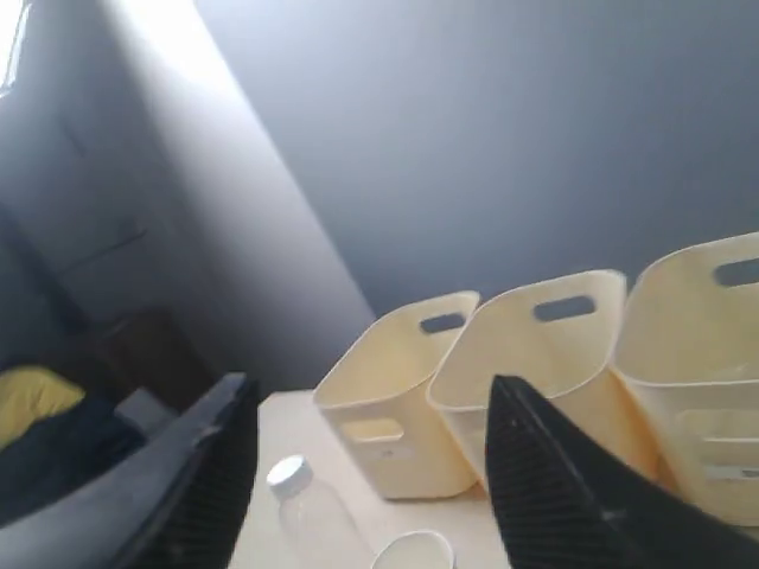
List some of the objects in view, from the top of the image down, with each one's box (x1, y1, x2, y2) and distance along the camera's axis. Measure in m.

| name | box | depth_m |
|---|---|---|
| beige plastic bin | [613, 234, 759, 525] | 0.601 |
| beige plastic bin | [428, 270, 656, 481] | 0.706 |
| beige plastic bin | [314, 292, 479, 499] | 0.773 |
| white bottle | [267, 455, 374, 569] | 0.517 |

